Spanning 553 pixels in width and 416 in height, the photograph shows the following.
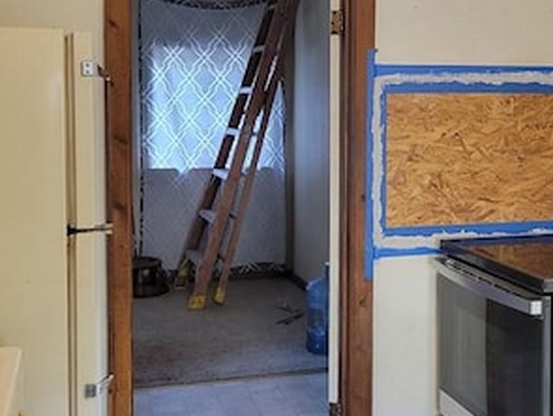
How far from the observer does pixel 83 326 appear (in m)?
2.22

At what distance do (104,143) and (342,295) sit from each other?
101cm

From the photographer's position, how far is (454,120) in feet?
10.4

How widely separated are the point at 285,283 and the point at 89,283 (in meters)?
4.34

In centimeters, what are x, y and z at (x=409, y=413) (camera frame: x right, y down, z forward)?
(50, 76, 327)

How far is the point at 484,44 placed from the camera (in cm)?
316

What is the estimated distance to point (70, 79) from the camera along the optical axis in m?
2.13

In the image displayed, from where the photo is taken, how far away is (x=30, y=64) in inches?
81.9

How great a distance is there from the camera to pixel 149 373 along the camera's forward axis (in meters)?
4.55

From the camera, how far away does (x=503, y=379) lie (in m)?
2.70

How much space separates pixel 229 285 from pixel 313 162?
115 centimetres

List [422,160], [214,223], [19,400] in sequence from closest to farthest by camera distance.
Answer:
[19,400] → [422,160] → [214,223]

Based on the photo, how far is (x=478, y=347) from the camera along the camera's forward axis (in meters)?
2.87

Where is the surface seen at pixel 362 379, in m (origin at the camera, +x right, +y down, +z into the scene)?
(0.32, 0.62, 3.21)

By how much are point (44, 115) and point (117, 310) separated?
3.50ft

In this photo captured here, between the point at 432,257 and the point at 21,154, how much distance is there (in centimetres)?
163

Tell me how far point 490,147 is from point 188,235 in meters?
3.68

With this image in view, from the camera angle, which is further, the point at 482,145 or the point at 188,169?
the point at 188,169

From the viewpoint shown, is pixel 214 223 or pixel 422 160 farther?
pixel 214 223

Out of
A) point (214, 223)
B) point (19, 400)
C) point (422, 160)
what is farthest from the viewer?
point (214, 223)

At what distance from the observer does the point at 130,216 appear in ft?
9.88

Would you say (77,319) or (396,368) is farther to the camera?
(396,368)

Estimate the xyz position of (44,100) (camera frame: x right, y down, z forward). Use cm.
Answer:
(-53, -25, 209)
